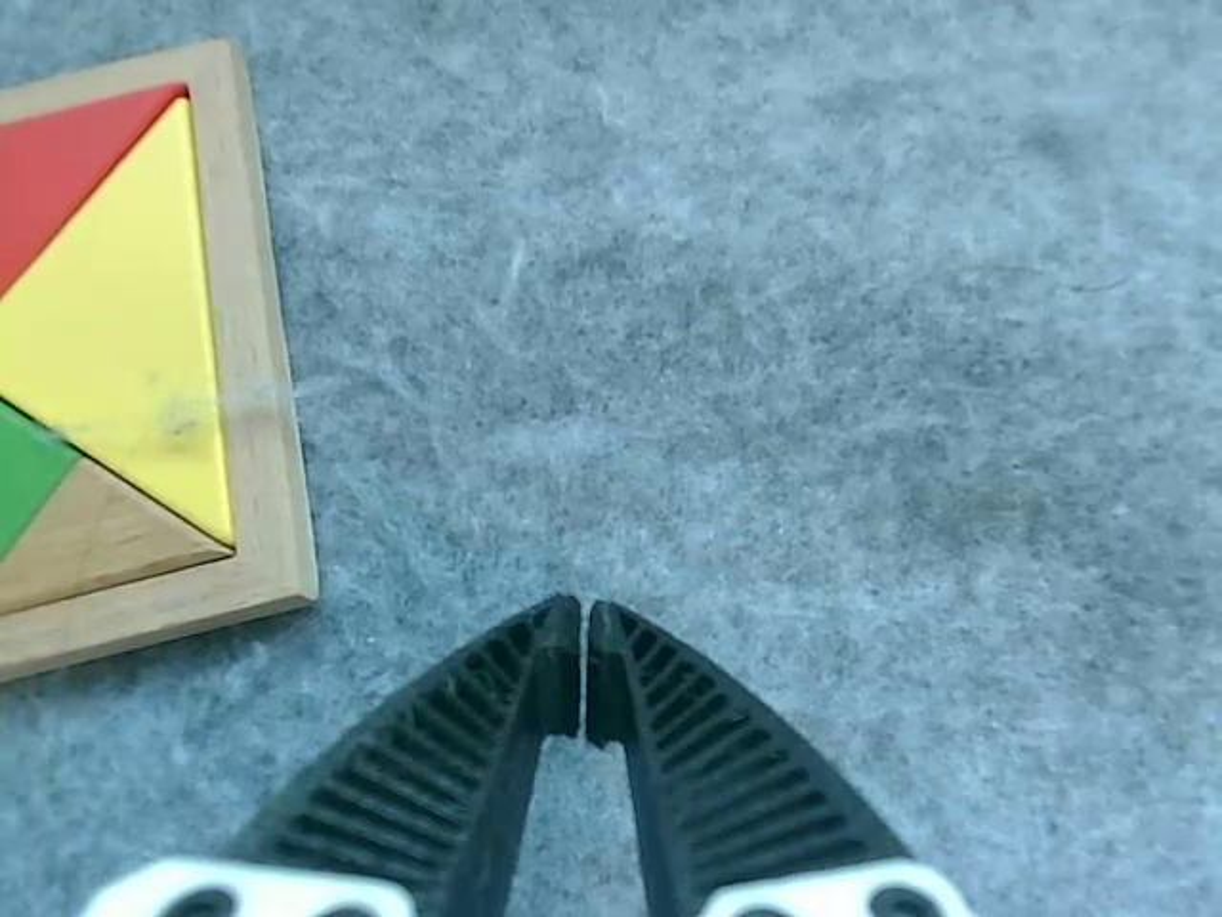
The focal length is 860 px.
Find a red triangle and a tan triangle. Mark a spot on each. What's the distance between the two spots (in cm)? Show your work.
Red triangle: at (58, 157), depth ≈ 17.1 cm
Tan triangle: at (100, 535), depth ≈ 14.7 cm
Offset in the image plane ≈ 7.6 cm
Depth offset = 17.1 − 14.7 = 2.4 cm
Distance = √(offset in the image plane² + depth offset²) = √(7.6² + 2.4²) = 8.0 cm
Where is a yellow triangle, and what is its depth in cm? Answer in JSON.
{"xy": [107, 358], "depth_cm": 15.7}
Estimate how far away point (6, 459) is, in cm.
15.2
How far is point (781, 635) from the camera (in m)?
0.14
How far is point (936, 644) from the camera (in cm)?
14.3
